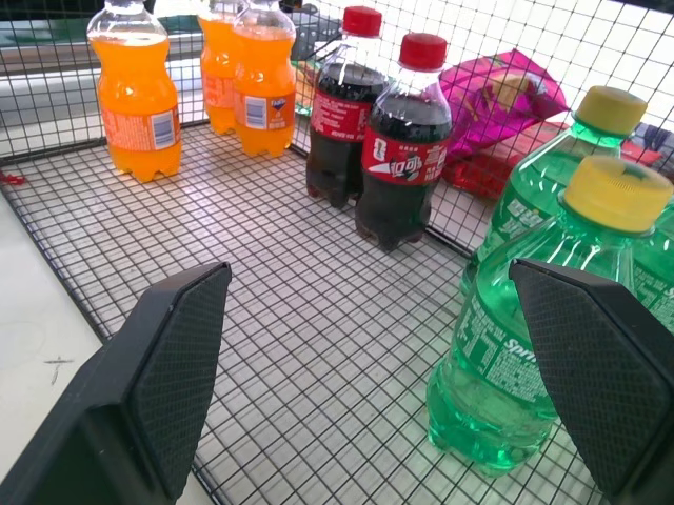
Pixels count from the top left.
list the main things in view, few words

orange, cola and green soda bottles, shiny packets, wire mesh, gripper fingers

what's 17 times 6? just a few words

102

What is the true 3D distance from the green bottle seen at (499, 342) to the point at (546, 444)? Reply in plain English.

Measured point to point, the green bottle seen at (499, 342) and the point at (546, 444) are 0.120 m apart.

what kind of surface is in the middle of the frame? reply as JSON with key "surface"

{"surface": "dark wire mesh grid over a pale base"}

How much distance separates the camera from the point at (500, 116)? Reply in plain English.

The distance between the camera and the point at (500, 116) comes out to 0.437 m.

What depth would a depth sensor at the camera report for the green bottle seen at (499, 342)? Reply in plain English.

The green bottle seen at (499, 342) lies at roughly 0.165 m from the camera.

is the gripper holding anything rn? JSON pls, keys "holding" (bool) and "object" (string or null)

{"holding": false, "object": null}

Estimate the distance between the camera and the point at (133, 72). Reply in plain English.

The point at (133, 72) lies at roughly 0.320 m from the camera.

